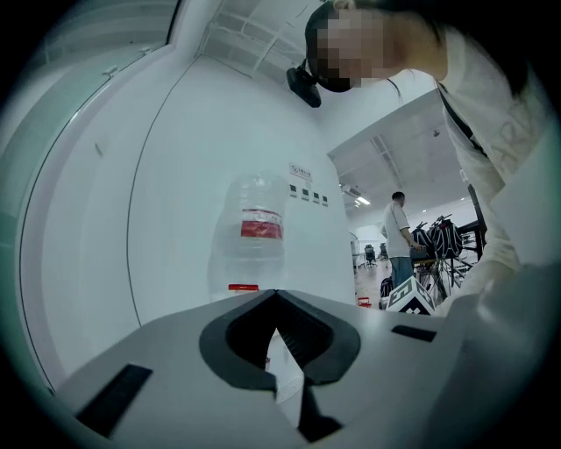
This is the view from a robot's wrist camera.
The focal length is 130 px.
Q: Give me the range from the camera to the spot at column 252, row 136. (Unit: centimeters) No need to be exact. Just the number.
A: 91
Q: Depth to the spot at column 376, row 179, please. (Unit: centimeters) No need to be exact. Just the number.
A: 441
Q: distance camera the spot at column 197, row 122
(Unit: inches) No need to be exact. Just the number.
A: 26
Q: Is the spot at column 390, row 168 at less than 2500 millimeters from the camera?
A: no
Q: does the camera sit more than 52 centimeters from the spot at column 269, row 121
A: yes
